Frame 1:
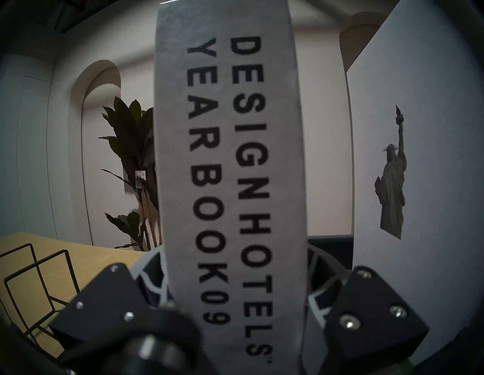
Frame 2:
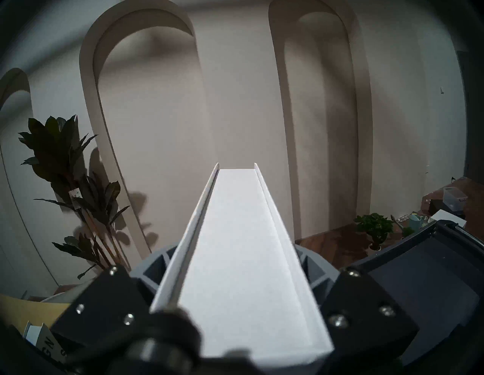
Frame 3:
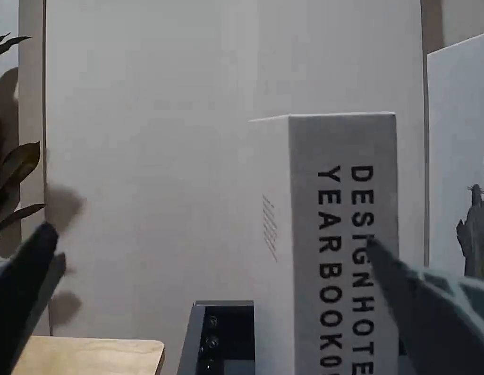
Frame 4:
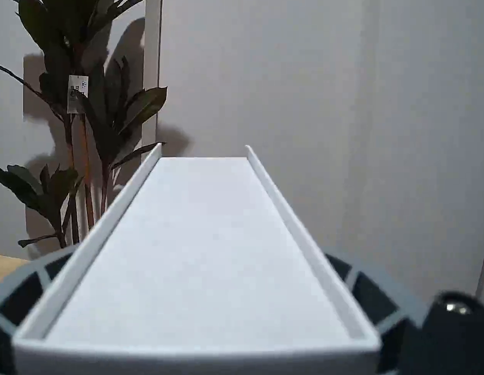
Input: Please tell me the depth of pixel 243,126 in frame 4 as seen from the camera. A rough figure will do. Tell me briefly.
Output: The depth of pixel 243,126 in frame 4 is 1.5 meters.
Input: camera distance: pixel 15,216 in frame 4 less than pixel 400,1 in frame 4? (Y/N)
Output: N
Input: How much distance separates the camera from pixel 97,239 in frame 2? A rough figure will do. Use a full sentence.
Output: Pixel 97,239 in frame 2 appears at a camera distance of 1.3 meters.
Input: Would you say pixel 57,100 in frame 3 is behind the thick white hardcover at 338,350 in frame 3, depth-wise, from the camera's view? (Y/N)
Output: Y
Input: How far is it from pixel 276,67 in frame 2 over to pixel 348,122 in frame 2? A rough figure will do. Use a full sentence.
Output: From pixel 276,67 in frame 2 to pixel 348,122 in frame 2 it is 0.9 meters.
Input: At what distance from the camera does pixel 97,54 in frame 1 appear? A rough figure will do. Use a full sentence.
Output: Seen from the camera, pixel 97,54 in frame 1 lies at a depth of 1.5 meters.
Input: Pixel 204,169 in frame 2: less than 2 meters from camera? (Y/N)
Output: Y
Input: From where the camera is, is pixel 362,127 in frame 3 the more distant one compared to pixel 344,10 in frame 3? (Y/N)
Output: N
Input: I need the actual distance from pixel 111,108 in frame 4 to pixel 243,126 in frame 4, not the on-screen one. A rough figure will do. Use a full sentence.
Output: In the real scene, pixel 111,108 in frame 4 and pixel 243,126 in frame 4 are separated by 0.5 meters, point to point.
